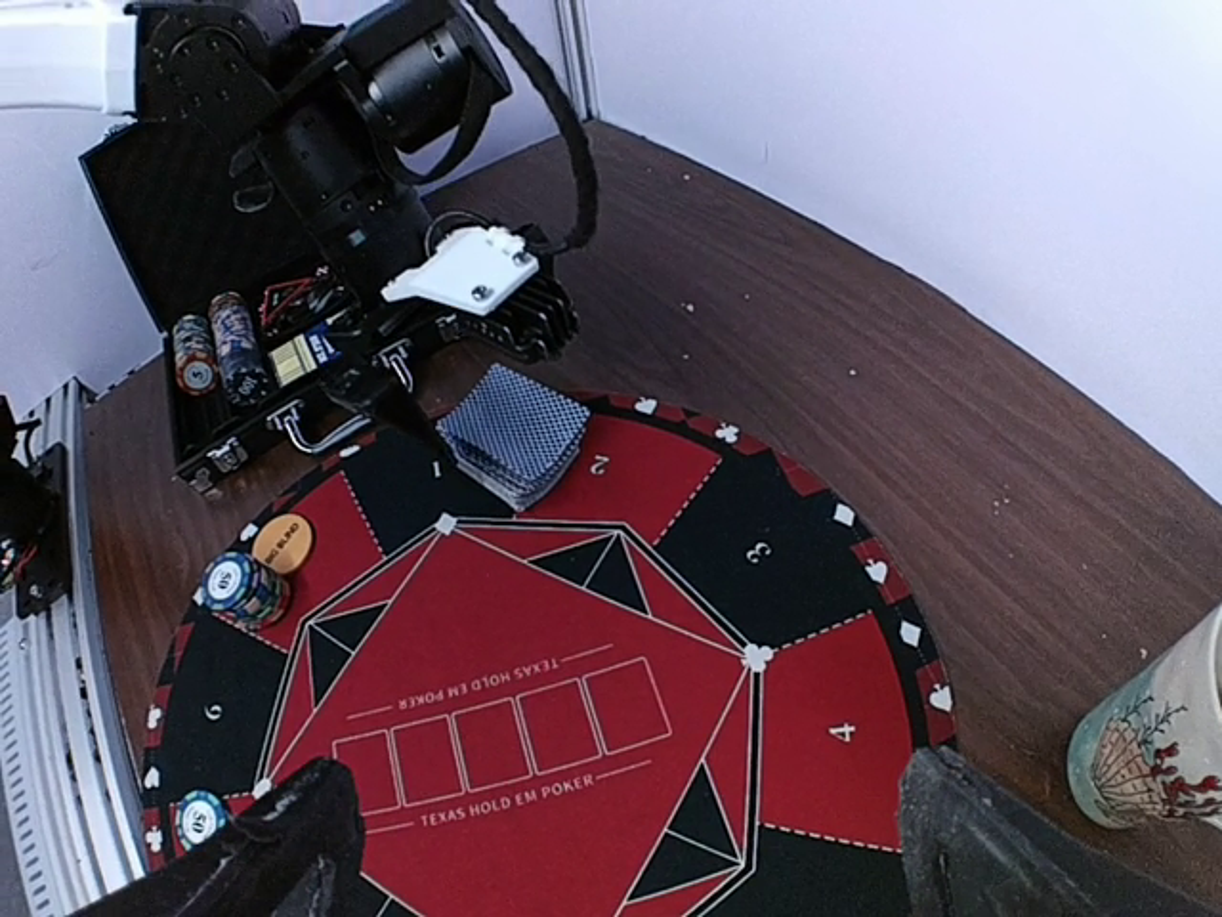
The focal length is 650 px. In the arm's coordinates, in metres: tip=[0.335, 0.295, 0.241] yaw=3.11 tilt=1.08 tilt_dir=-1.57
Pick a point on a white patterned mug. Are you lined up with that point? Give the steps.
White patterned mug: pixel (1148, 746)
Where the gripper would land if lowered vertically: (669, 860)
Offset right in the picture ≈ 0.212 m
Offset up in the picture ≈ 0.005 m
Picture right, in the arm's axes = (cos(yaw), sin(yaw)) = (cos(3.11), sin(3.11)) = (-1.000, 0.032)
Picture up, in the arm's axes = (-sin(yaw), cos(yaw)) = (-0.032, -1.000)
Move = offset right * picture right + offset up * picture up = 0.212 * (-1.000, 0.032) + 0.005 * (-0.032, -1.000) = (-0.212, 0.002) m
Target = tip + move = (0.335, 0.295) + (-0.212, 0.002) = (0.123, 0.297) m
Distance to move = sqrt((-0.212)^2 + 0.002^2) = 0.212 m
Lined up (within 0.02 m)? 0.212 >= 0.02, so no
